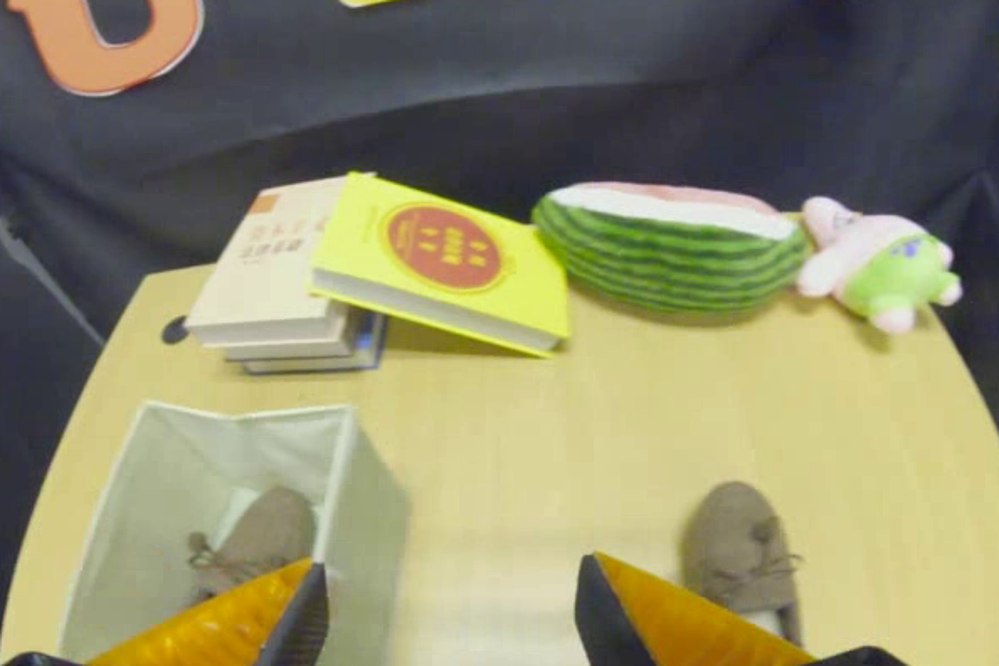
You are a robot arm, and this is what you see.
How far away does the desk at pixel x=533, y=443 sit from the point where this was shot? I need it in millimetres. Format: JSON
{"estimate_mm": 498}
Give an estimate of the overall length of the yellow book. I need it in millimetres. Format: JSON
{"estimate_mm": 264}
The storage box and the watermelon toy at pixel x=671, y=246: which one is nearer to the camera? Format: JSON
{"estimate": "storage box"}
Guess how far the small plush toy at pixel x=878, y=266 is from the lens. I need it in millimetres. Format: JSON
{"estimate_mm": 448}
